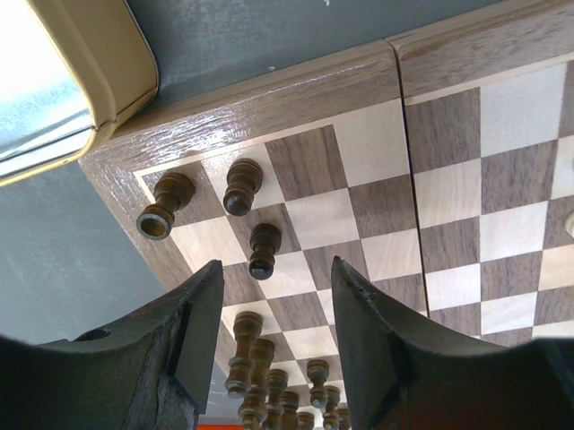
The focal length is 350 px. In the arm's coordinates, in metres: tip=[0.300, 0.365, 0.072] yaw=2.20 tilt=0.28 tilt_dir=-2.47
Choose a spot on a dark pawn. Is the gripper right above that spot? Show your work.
Dark pawn: pixel (262, 250)
Where the gripper would land: (279, 232)
Gap right in the image ~ -0.007 m
Gap up in the image ~ -0.002 m
Image right, in the arm's axes = (cos(yaw), sin(yaw)) = (cos(2.20), sin(2.20)) = (-0.589, 0.808)
Image up, in the arm's axes = (-sin(yaw), cos(yaw)) = (-0.808, -0.589)
Move = gap right * image right + gap up * image up = -0.007 * (-0.589, 0.808) + (-0.002) * (-0.808, -0.589) = (0.006, -0.004) m
Goal = tip + move = (0.300, 0.365) + (0.006, -0.004) = (0.306, 0.361) m
Length of the move = sqrt(0.006**2 + (-0.004)**2) = 0.007 m
Lined up (within 0.02 m)? 0.007 < 0.02, so yes
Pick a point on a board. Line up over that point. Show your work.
Board: pixel (296, 85)
Where the gripper would land: (279, 232)
Gap right in the image ~ 0.006 m
Gap up in the image ~ 0.066 m
Image right, in the arm's axes = (cos(yaw), sin(yaw)) = (cos(2.20), sin(2.20)) = (-0.589, 0.808)
Image up, in the arm's axes = (-sin(yaw), cos(yaw)) = (-0.808, -0.589)
Move = gap right * image right + gap up * image up = 0.006 * (-0.589, 0.808) + 0.066 * (-0.808, -0.589) = (-0.057, -0.034) m
Goal = tip + move = (0.300, 0.365) + (-0.057, -0.034) = (0.243, 0.331) m
Length of the move = sqrt((-0.057)**2 + (-0.034)**2) = 0.066 m
Already lined up (within 0.02 m)? 0.066 >= 0.02, so no
